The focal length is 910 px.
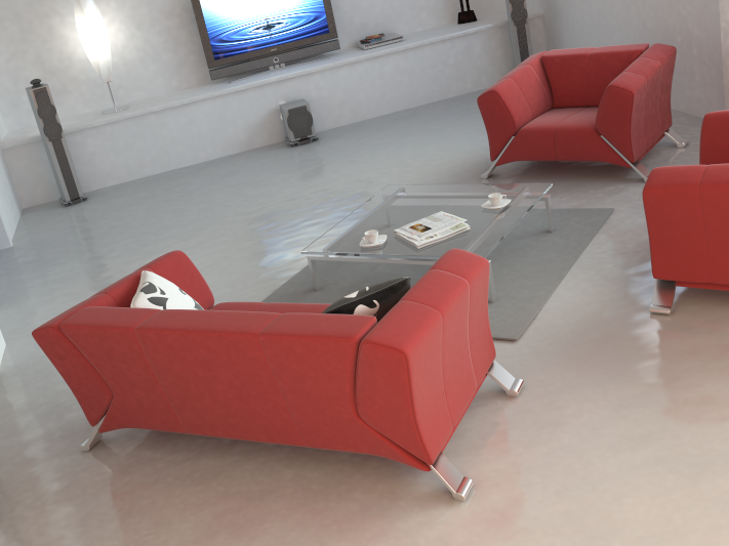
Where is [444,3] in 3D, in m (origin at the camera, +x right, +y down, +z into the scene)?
(0.86, -2.88, 9.60)

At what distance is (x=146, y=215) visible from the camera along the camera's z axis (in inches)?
300

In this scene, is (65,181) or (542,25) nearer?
(65,181)

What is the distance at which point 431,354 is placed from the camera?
3351 mm

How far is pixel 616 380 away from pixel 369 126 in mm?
5388

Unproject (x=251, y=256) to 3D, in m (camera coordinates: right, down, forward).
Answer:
(-0.77, -0.11, 6.23)

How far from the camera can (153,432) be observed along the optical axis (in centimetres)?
433

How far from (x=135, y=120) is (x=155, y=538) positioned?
5770mm

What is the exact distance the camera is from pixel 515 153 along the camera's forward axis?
648cm

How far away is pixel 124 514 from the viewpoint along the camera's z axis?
12.4 feet

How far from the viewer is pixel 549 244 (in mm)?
5418

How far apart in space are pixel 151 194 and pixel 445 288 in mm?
5231

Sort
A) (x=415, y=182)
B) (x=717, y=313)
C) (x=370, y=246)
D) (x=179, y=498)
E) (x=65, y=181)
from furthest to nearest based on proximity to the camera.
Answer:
(x=65, y=181), (x=415, y=182), (x=370, y=246), (x=717, y=313), (x=179, y=498)

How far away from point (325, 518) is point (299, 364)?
618 mm

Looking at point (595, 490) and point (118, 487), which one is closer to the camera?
point (595, 490)

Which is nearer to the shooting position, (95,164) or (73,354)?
(73,354)

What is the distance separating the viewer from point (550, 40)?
9.28m

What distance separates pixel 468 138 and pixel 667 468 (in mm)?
4834

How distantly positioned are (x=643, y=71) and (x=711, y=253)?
2224mm

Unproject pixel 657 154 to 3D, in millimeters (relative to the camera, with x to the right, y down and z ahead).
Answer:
(2104, -855, 6513)

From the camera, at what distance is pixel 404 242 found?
5.12 meters

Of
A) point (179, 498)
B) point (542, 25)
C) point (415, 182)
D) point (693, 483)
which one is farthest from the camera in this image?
point (542, 25)

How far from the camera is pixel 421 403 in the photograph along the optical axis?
10.9 feet
